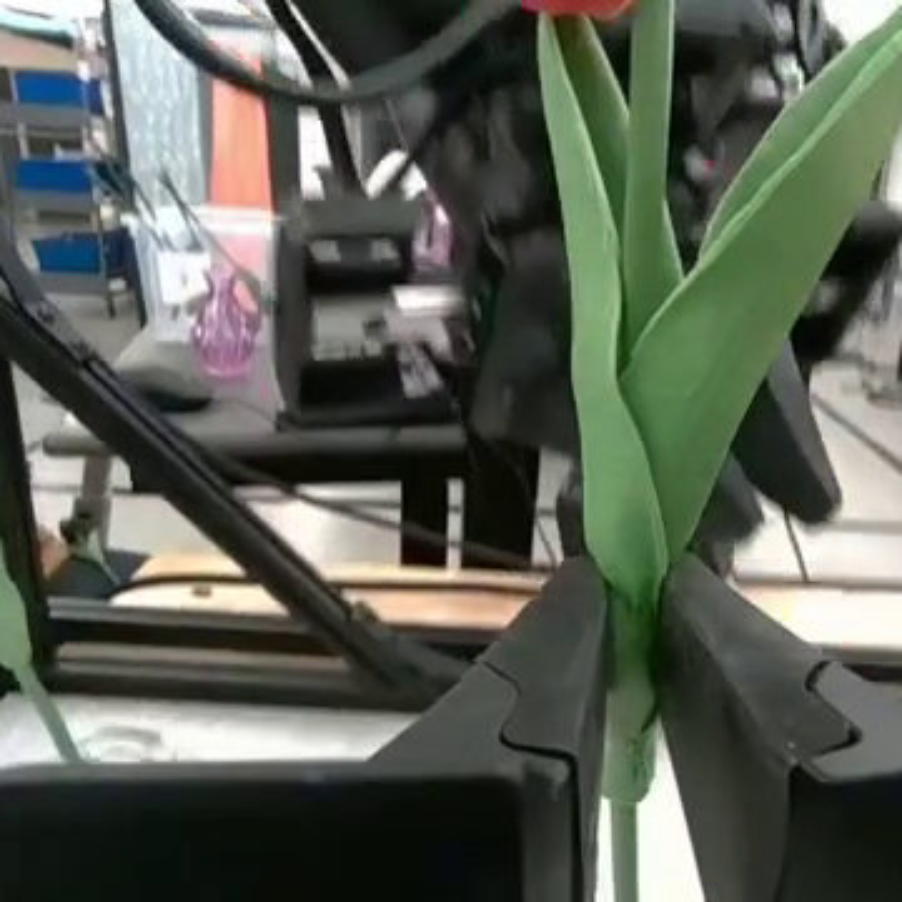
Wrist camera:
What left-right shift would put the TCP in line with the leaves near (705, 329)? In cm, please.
Something like 1.0 cm right.

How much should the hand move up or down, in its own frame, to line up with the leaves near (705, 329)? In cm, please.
The gripper should go 3.3 cm up.

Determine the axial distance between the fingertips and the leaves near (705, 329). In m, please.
0.014 m along the approach axis.

